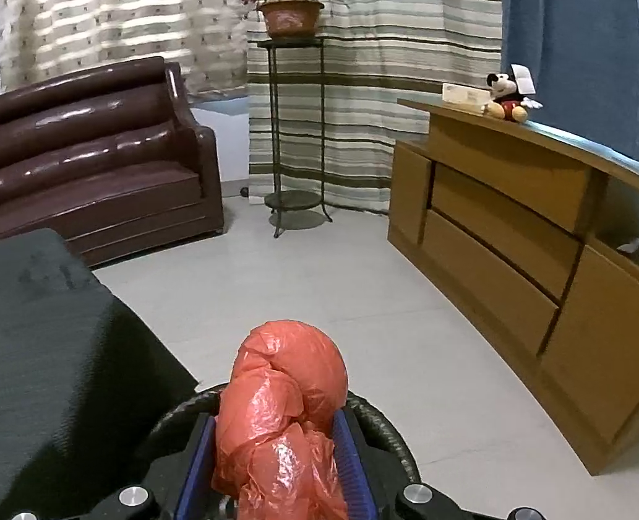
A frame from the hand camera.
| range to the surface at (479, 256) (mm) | 1123 |
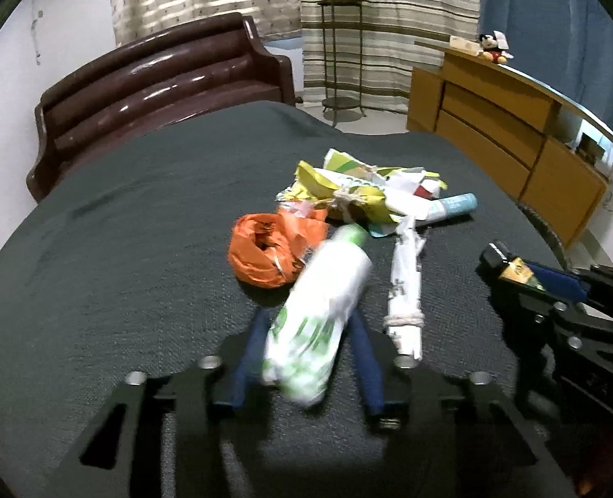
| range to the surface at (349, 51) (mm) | 1458 |
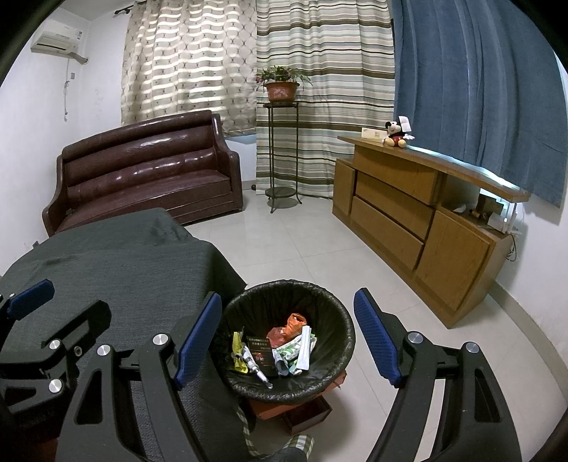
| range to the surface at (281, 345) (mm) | 417 |
